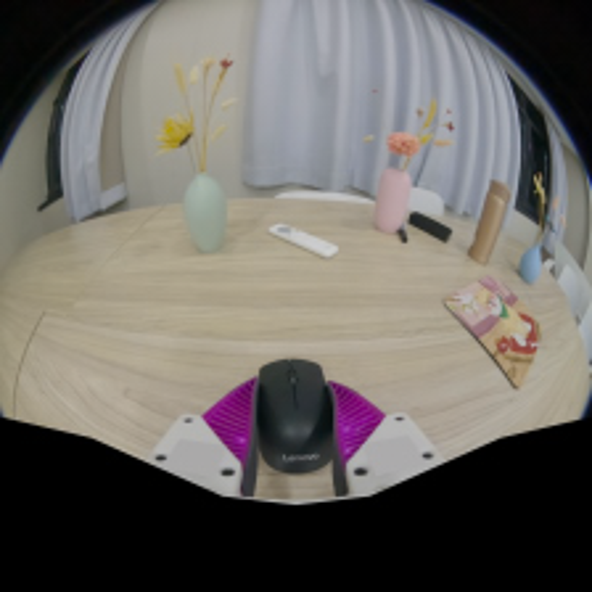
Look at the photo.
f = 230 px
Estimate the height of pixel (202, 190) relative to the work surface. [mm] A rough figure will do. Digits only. 114
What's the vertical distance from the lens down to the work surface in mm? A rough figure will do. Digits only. 198
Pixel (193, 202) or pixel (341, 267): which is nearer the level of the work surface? pixel (341, 267)
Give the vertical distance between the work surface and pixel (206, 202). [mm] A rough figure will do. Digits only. 95
